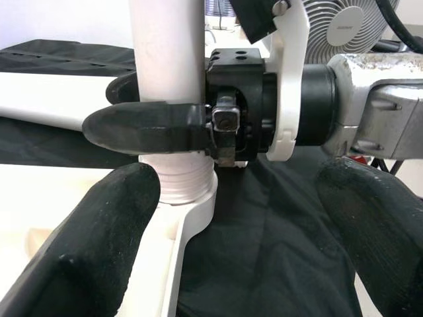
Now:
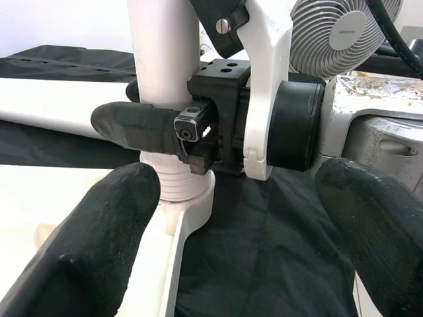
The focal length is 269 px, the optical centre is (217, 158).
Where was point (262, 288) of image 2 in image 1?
[264, 284]
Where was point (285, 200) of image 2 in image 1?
[285, 195]
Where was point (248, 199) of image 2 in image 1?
[248, 194]
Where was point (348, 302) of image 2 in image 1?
[351, 297]
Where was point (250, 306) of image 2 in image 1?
[252, 302]
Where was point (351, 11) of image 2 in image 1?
[349, 6]
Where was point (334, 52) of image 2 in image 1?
[332, 48]
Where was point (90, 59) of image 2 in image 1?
[84, 54]
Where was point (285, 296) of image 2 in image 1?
[287, 292]
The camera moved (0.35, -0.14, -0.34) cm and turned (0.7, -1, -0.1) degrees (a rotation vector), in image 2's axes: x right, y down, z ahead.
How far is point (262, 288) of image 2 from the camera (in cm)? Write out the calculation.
Match in image 1: (264, 284)
Lens distortion: small
With the camera's turn undone = (264, 284) rotated by (-0.7, 1, 0.1) degrees = (269, 289)
Shift in x = 269 - 262 = 7 px, too small to triangulate
Depth ≈ 16.5 cm
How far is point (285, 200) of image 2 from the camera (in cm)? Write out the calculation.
Match in image 1: (285, 195)
Lens distortion: small
With the camera's turn undone = (285, 195) rotated by (-0.7, 1, 0.1) degrees = (290, 199)
Shift in x = 290 - 285 = 5 px, too small to triangulate
Depth ≈ 22.7 cm
